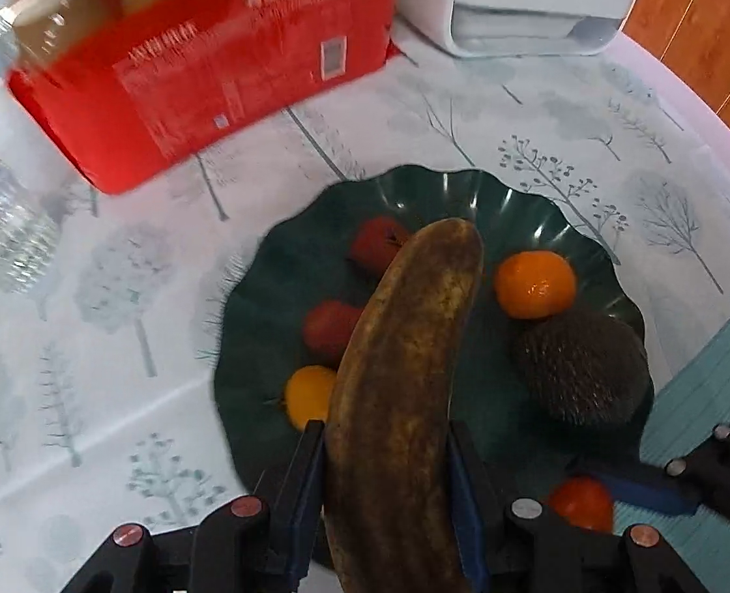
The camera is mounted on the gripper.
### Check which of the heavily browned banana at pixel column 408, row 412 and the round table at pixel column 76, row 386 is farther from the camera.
round table

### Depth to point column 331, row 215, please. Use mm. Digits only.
233

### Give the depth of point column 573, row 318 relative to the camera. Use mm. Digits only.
175

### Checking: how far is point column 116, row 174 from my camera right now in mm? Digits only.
254

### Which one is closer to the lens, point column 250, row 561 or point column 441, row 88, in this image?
point column 250, row 561

